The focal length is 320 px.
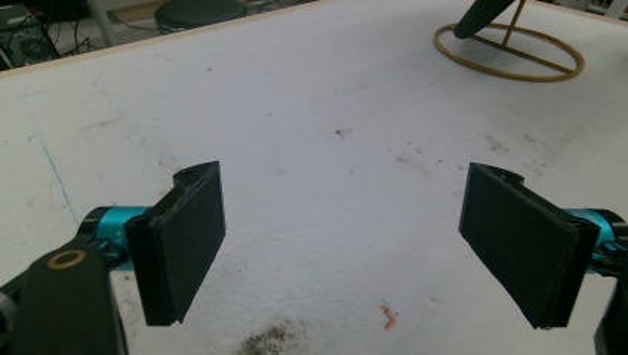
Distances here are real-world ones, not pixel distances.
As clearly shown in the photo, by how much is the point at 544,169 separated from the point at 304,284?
18.8 cm

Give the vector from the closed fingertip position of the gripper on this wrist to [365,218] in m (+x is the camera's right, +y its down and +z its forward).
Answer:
(0.020, 0.016, 0.075)

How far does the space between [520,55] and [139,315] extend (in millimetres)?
439

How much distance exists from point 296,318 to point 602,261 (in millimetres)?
113

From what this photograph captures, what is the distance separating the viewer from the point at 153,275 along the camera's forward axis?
0.07 metres

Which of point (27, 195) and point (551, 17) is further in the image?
point (551, 17)

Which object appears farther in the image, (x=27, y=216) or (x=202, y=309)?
(x=27, y=216)

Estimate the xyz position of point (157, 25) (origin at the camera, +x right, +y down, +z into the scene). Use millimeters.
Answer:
(-525, -511, 1072)

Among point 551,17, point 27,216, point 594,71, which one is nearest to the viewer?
point 27,216

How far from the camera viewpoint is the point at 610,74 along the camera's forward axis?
0.34 meters

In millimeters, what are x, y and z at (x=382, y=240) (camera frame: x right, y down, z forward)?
(38, 35, 177)

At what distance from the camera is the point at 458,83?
316mm

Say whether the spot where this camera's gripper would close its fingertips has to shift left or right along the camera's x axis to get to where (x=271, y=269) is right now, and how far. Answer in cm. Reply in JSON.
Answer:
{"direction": "left", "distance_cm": 3.1}

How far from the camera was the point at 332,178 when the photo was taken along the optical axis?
21.2cm

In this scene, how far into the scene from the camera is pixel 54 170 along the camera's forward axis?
0.687 feet

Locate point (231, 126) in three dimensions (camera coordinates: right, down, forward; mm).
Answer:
(-64, -40, 251)

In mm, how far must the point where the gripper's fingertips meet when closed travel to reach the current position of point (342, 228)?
72

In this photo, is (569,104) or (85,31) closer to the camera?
(569,104)

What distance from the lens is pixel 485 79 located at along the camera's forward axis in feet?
1.06

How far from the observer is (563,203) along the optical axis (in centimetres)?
20.1

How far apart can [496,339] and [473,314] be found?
0.01 metres

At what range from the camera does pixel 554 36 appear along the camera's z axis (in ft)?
1.39

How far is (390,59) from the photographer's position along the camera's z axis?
1.158 ft

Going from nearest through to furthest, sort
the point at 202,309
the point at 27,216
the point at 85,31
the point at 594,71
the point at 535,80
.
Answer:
the point at 202,309 < the point at 27,216 < the point at 535,80 < the point at 594,71 < the point at 85,31

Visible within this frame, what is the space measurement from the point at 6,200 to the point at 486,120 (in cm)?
34.2

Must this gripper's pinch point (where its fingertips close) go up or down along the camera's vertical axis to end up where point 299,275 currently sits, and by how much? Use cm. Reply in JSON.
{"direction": "down", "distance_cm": 4.1}

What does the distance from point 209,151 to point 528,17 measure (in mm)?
526
